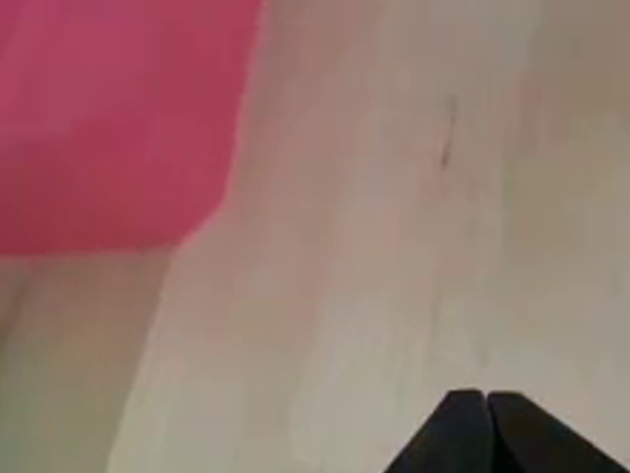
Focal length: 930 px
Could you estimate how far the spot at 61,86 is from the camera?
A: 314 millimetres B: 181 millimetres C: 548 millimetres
A
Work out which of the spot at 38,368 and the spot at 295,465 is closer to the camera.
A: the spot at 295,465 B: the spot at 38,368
A
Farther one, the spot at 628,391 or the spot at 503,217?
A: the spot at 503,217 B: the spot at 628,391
A
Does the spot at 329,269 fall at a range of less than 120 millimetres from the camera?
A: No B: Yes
A
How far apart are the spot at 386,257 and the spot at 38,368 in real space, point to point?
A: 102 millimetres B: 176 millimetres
A
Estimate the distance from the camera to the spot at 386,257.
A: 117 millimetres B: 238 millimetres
B
